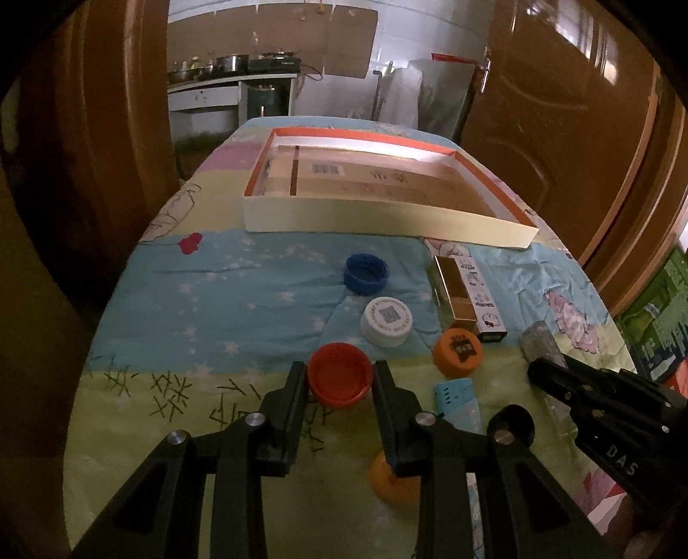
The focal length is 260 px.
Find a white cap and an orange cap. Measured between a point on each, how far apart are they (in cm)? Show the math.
White cap: pixel (388, 319), depth ≈ 14.8 cm
Orange cap: pixel (457, 354), depth ≈ 13.7 cm
Difference in the image plane ≈ 4.4 cm
Depth difference = 14.8 - 13.7 = 1.1 cm
Distance = √(difference in the image plane² + depth difference²) = √(4.4² + 1.1²) = 4.5 cm
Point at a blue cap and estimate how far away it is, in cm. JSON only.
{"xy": [366, 272], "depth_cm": 17.7}
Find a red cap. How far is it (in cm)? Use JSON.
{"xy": [340, 371], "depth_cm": 11.6}
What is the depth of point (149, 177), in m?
0.187
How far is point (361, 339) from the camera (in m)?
0.150
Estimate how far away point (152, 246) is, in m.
0.175
